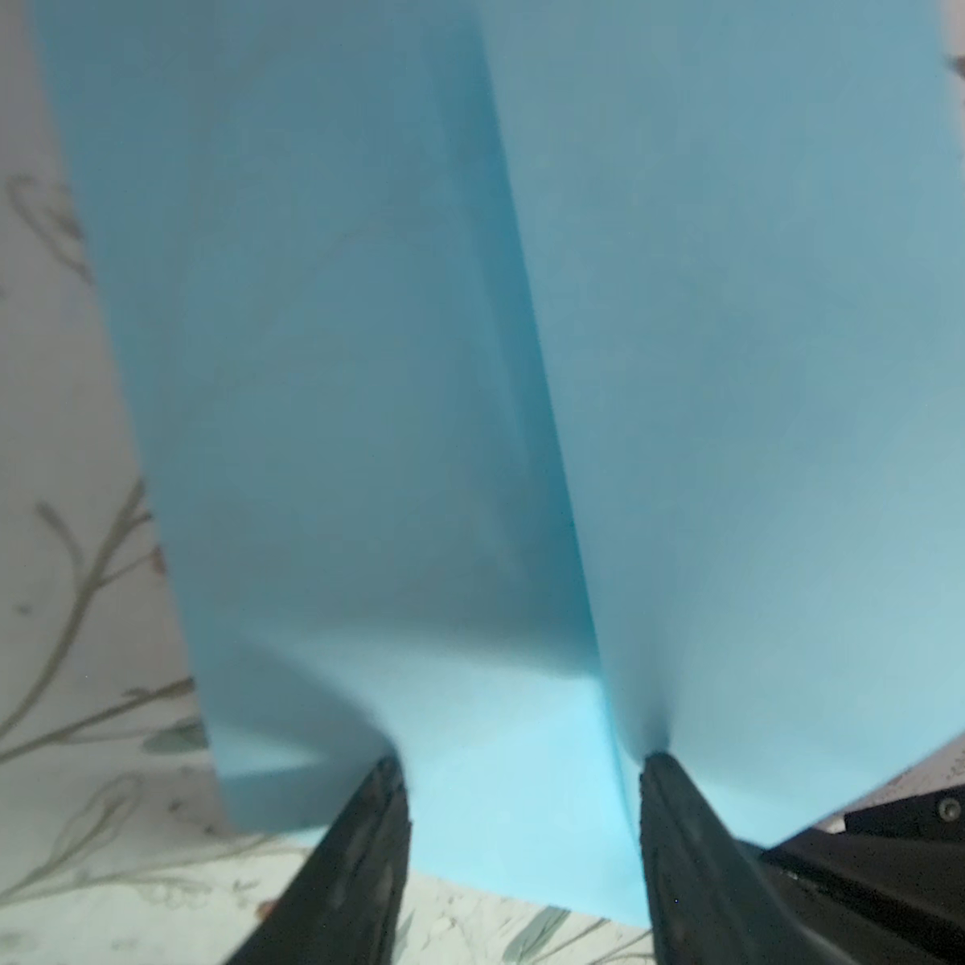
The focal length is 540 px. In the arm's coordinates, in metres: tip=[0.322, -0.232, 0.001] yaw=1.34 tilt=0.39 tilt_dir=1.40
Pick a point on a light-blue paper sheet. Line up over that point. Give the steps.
Light-blue paper sheet: at (416, 243)
Where the gripper would land: (503, 740)
Gap right in the picture ≈ -0.009 m
Gap up in the picture ≈ 0.082 m
Picture right, in the arm's axes = (cos(yaw), sin(yaw)) = (cos(1.34), sin(1.34)) = (0.229, 0.973)
Picture up, in the arm's axes = (-sin(yaw), cos(yaw)) = (-0.973, 0.229)
Move = gap right × picture right + gap up × picture up = -0.009 × (0.229, 0.973) + 0.082 × (-0.973, 0.229) = (-0.082, 0.010) m
Goal = tip + move = (0.322, -0.232) + (-0.082, 0.010) = (0.240, -0.222) m
Distance to move = √((-0.082)² + 0.010²) = 0.083 m
Already lined up (within 0.02 m)? 0.083 ≥ 0.02, so no
